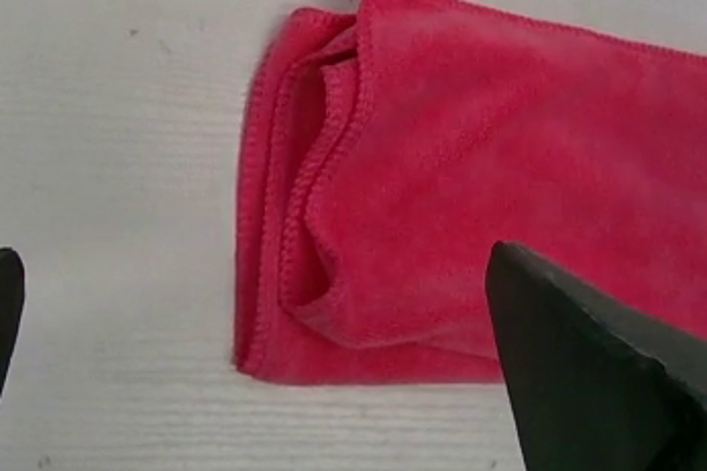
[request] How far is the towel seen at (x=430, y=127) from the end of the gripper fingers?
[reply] The gap is 18.0 cm.
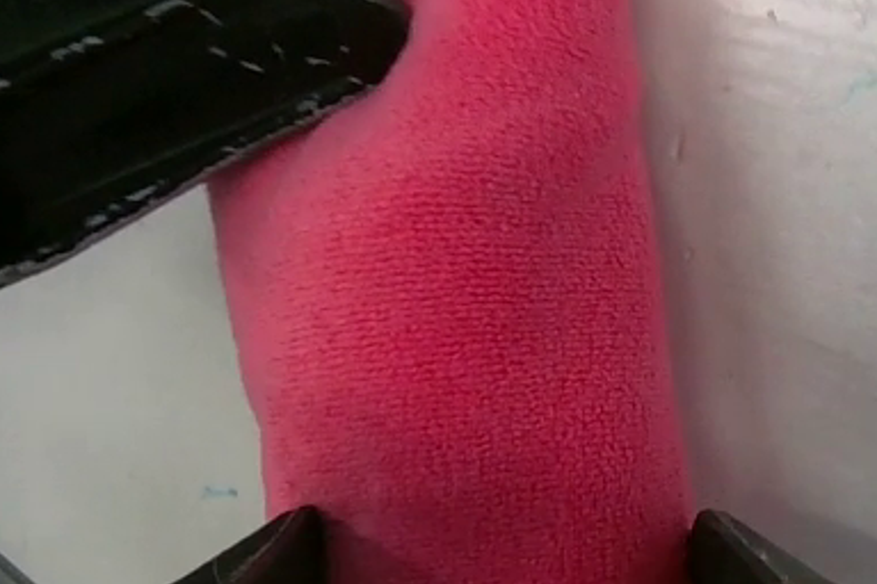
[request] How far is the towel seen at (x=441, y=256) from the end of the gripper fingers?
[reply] The gap is 4.6 cm.
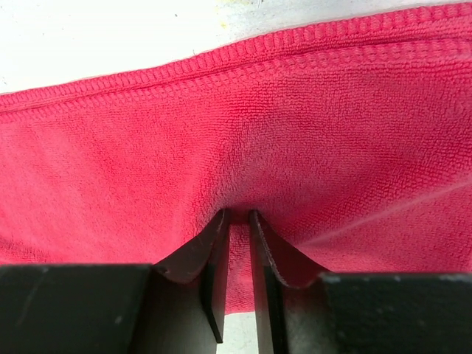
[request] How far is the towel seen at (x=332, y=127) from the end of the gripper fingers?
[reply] The gap is 6.3 cm.
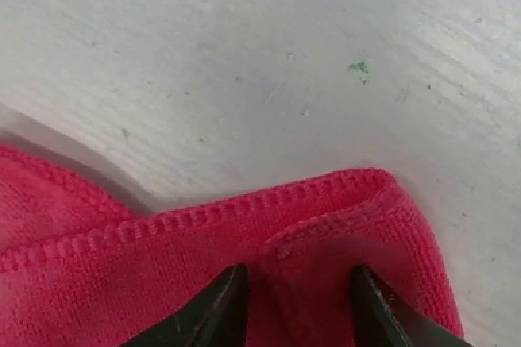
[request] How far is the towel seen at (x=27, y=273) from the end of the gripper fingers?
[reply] The gap is 7.4 cm.
